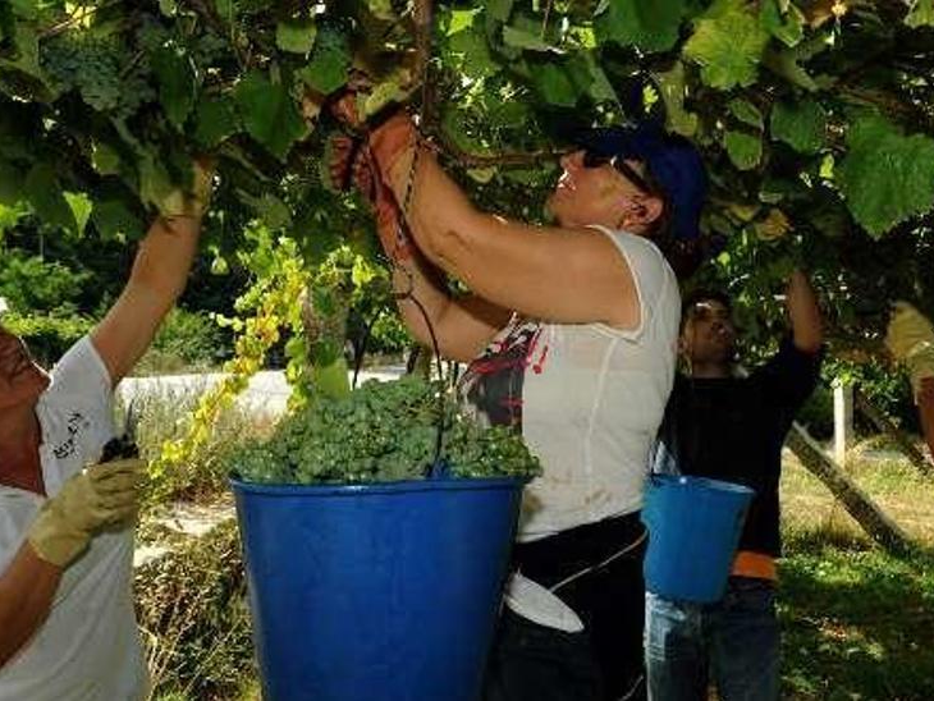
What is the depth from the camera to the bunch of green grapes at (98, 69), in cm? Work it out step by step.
Edge pixels: (42, 65), (155, 90)
Physical size parallel to the image plane ≈ 18.2 cm
Apparent size = √((155 − 42)² + (90 − 65)²) = 116 px
Focal length ≈ 1090 px
Distance = focal length × physical size ÷ apparent size = 1090 × 18.2 ÷ 116 = 171.0 cm
